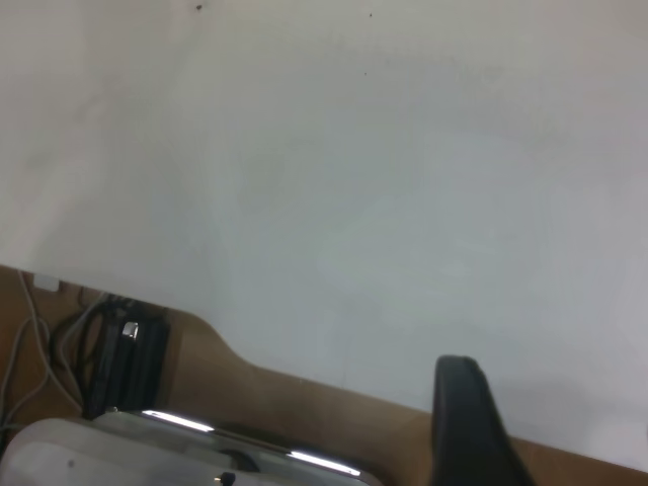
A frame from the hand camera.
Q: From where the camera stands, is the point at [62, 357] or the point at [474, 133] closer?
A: The point at [474, 133] is closer to the camera.
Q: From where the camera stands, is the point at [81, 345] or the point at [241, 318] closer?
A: The point at [241, 318] is nearer.
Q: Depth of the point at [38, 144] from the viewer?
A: Depth: 20.7 in.
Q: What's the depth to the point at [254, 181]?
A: Estimated at 19.3 in.
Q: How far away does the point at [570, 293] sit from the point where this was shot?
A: It's roughly 17.2 in from the lens.
